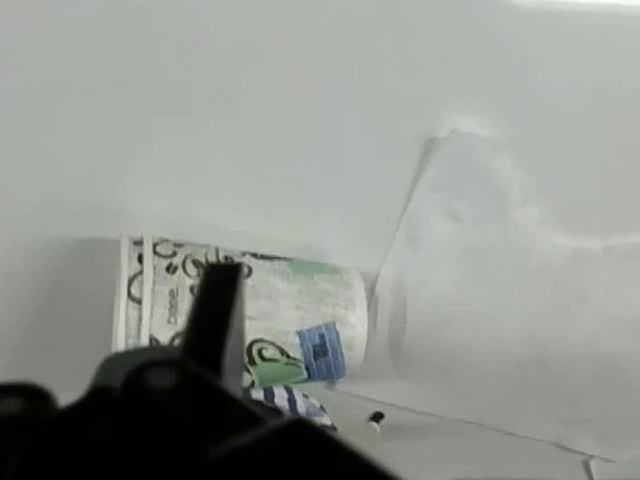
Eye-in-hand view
Is the gap between the camera and the white swirl-patterned paper cup at pixel (x=291, y=309) smaller than 0.34m? (yes/no)

No.

Depth-wise, which is further back, point (x=638, y=312) or point (x=406, y=5)?

Point (x=638, y=312).

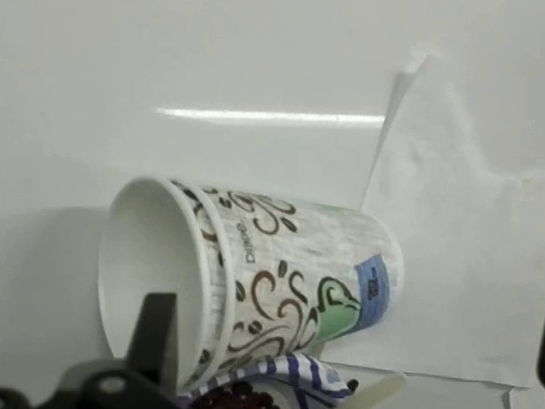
Is the gap between the camera and point (x=114, y=342) smaller than 0.16m? (yes/no)

No.

Depth-wise, which is further back, point (x=501, y=58) or point (x=234, y=128)?

Point (x=501, y=58).

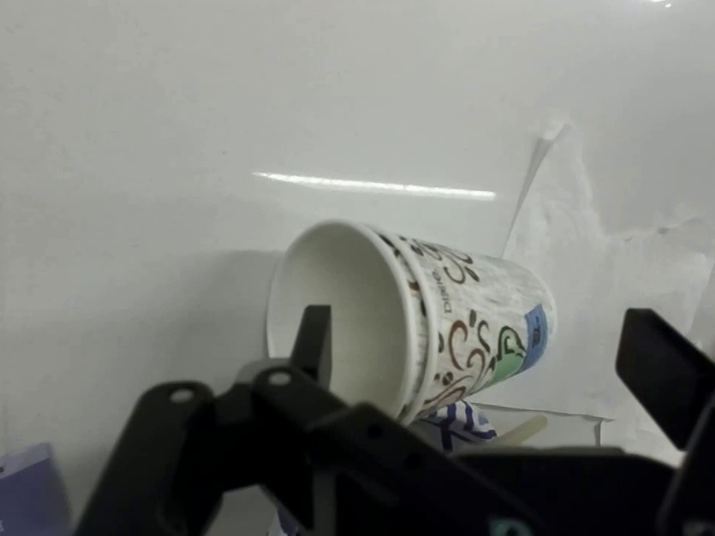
Is the gap between the camera and the cup at pixel (x=461, y=319) smaller than 0.16m? (yes/no)

No.

